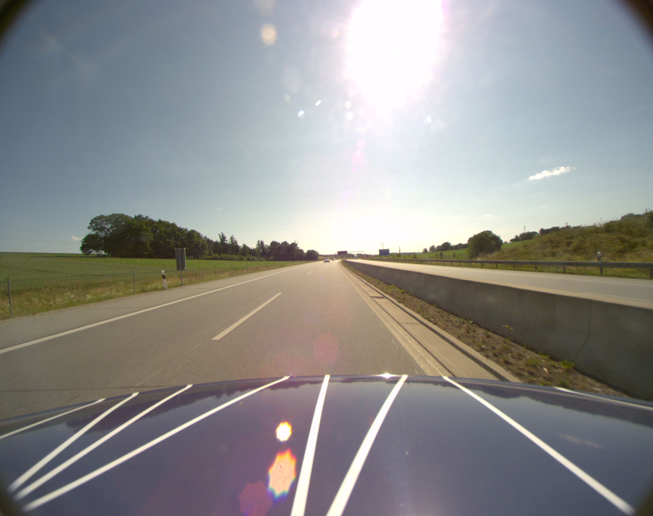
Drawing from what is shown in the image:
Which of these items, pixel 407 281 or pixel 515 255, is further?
pixel 515 255

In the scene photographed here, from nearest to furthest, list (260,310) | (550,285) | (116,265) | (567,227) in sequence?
(260,310)
(550,285)
(567,227)
(116,265)

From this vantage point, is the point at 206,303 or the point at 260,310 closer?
the point at 260,310

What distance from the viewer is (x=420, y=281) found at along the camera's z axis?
26.0ft

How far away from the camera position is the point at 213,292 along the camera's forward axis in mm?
12033

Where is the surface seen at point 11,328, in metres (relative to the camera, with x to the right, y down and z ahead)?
(-8.58, 1.84, 6.23)

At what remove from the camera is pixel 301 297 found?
9763mm

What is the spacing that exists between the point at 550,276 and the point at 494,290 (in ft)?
27.3

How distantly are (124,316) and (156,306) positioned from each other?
4.82ft

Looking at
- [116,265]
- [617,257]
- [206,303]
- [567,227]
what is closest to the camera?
[206,303]

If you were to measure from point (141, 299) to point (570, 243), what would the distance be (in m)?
31.8

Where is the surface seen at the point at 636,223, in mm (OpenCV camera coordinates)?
(23177, -2769, 17211)

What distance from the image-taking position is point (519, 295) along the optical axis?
813cm

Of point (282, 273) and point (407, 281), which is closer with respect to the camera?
point (407, 281)

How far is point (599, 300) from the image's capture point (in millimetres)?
6888

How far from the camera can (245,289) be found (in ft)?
42.3

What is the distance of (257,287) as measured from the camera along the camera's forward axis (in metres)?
13.7

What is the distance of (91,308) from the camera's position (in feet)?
28.5

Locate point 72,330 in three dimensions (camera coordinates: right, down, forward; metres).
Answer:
(-6.43, 1.78, 5.79)

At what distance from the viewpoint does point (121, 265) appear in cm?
5864

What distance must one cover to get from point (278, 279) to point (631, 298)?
57.4 feet

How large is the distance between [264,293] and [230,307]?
123 inches

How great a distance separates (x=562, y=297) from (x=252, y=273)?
83.1ft
